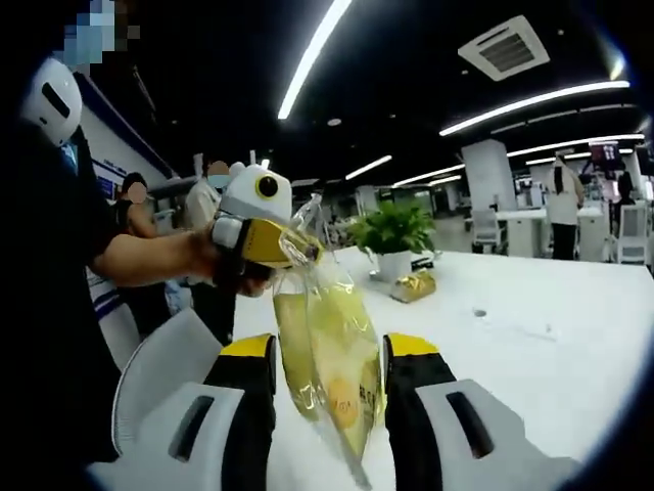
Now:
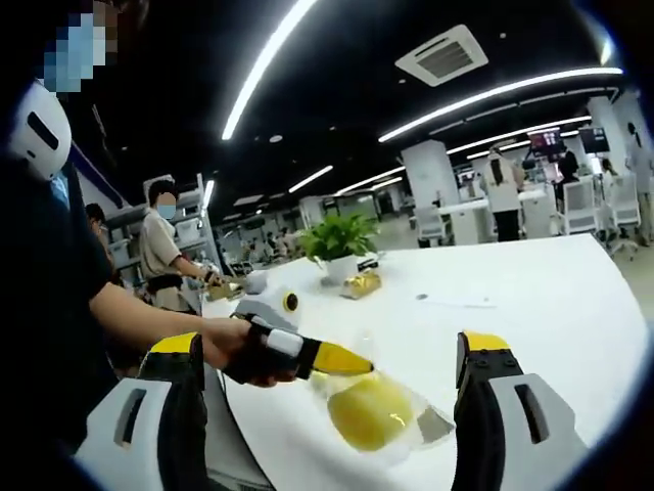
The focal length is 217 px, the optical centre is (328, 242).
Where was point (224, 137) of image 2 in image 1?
[280, 116]
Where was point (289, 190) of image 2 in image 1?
[346, 177]
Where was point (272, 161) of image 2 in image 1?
[329, 144]
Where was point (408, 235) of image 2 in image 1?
[462, 237]
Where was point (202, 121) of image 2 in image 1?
[258, 98]
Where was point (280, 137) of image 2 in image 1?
[339, 121]
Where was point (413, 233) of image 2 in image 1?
[467, 236]
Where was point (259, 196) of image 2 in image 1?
[314, 180]
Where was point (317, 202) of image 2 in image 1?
[373, 191]
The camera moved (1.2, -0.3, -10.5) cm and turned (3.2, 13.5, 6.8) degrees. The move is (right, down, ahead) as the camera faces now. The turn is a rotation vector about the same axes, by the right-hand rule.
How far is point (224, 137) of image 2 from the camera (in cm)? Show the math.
Match in image 1: (280, 116)
Lens distortion: too large to triangulate
Depth ≈ 264.9 cm
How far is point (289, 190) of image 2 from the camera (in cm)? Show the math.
Match in image 1: (346, 177)
Lens distortion: small
With the camera's turn undone = (346, 177) rotated by (-3.2, -13.5, -6.8) degrees = (288, 191)
Disparity in x = 288 - 289 = -1 px, too small to triangulate
Depth ≈ 546.2 cm
